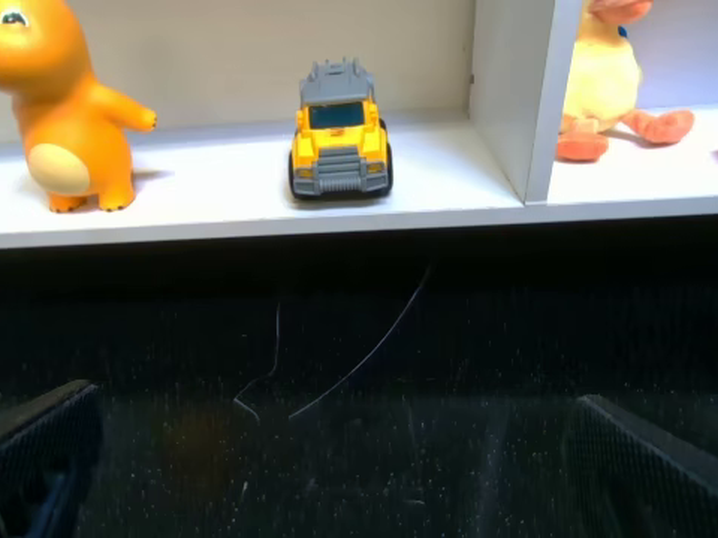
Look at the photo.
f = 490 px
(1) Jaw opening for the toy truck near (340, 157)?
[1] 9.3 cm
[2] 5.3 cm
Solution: 2
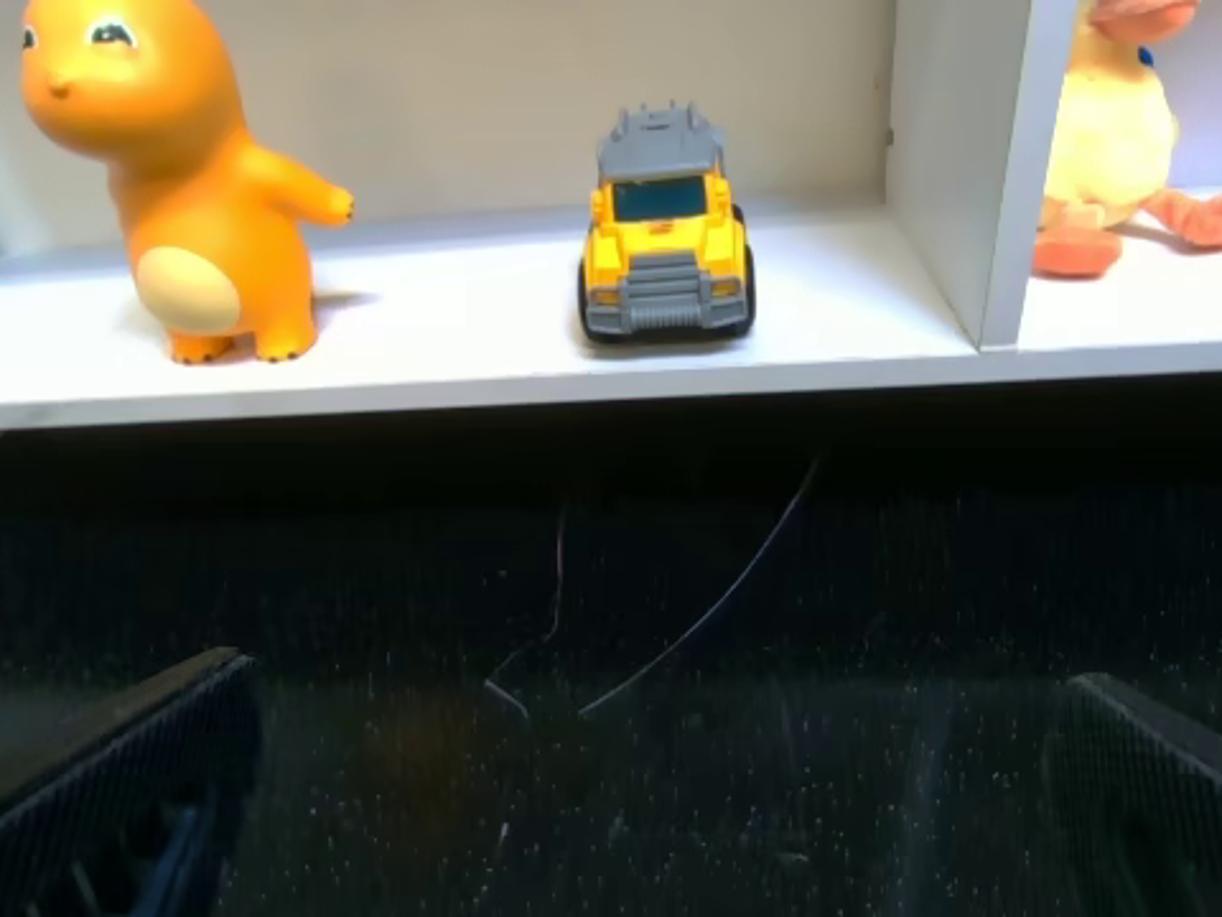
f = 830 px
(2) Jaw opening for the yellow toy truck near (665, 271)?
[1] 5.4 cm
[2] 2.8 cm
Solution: 1
